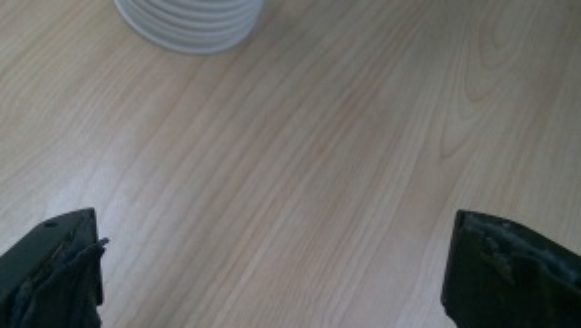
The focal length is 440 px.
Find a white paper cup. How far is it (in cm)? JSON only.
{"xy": [196, 21], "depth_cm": 18.5}
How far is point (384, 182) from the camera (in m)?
0.20
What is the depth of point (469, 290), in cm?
7.7
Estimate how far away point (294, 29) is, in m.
0.22
